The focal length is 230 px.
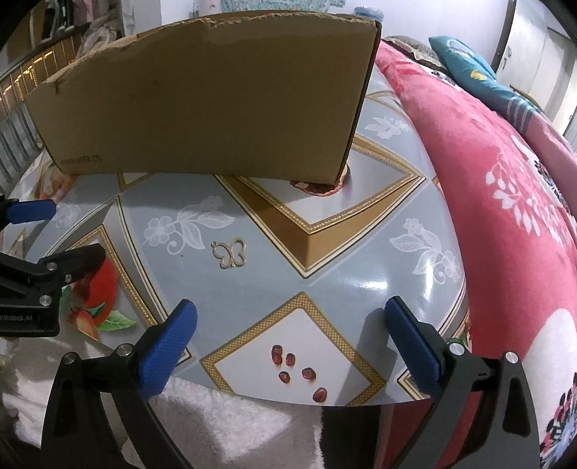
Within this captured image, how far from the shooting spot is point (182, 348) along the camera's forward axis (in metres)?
0.085

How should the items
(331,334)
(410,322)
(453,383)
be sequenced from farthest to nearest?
(331,334) > (410,322) > (453,383)

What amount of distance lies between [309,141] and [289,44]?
2.38 inches

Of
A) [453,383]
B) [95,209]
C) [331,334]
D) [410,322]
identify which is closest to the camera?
[453,383]

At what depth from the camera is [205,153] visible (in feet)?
0.467

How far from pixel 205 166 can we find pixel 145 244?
0.226 feet

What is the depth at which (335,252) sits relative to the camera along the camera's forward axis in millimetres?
130

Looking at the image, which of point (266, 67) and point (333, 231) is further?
point (333, 231)

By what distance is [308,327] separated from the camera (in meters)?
0.106

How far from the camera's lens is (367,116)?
0.212 meters

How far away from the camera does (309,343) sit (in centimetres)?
10.1

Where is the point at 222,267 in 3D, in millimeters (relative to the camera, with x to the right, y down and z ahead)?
(-36, 18, 120)

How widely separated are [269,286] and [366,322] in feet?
0.178

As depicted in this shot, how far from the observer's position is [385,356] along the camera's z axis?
0.321 feet

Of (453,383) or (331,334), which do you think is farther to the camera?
(331,334)

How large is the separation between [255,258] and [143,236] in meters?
0.076

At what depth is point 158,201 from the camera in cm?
14.3

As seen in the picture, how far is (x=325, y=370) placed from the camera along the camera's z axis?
0.094 metres

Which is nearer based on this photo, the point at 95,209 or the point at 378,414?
the point at 378,414

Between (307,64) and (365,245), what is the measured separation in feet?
0.347

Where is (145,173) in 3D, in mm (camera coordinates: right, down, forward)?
(-118, -51, 160)

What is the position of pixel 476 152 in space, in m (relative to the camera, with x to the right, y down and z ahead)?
(0.202, -0.090, 0.175)

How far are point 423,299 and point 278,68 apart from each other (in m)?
0.146
